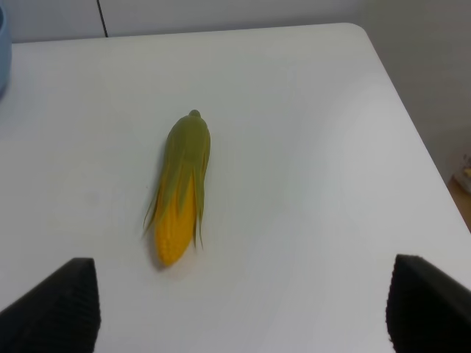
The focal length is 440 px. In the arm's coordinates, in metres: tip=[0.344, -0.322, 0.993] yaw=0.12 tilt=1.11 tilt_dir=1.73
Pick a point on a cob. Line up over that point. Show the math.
Cob: at (182, 187)
Spot straight below the gripper: below the image
Error right in the image ≈ -0.074 m
Error up in the image ≈ 0.221 m
Image right, in the arm's axes = (cos(yaw), sin(yaw)) = (cos(0.12), sin(0.12)) = (0.993, 0.120)
Image up, in the arm's axes = (-sin(yaw), cos(yaw)) = (-0.120, 0.993)
Move = error right * image right + error up * image up = -0.074 * (0.993, 0.120) + 0.221 * (-0.120, 0.993) = (-0.100, 0.211) m
New position = tip + move = (0.344, -0.322) + (-0.100, 0.211) = (0.244, -0.111) m
Length of the move = sqrt((-0.100)^2 + 0.211^2) = 0.233 m
Lined up to begin with (within 0.02 m)? 0.233 >= 0.02, so no
